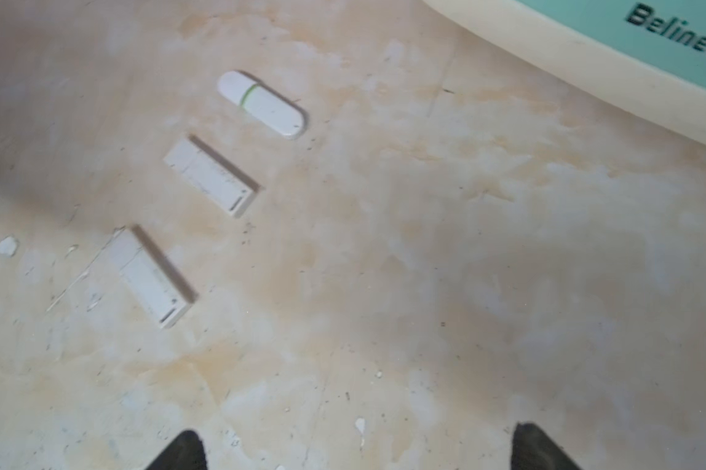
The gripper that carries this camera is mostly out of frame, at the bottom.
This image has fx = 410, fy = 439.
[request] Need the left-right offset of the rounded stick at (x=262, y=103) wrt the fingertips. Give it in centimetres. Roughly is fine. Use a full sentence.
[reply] To line the gripper up with the rounded stick at (x=262, y=103), it needs to move 6 cm left.
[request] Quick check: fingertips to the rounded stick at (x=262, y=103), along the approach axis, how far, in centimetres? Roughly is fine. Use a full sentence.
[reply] Along the gripper's pointing direction, the rounded stick at (x=262, y=103) lies ahead of the fingertips by 19 cm.
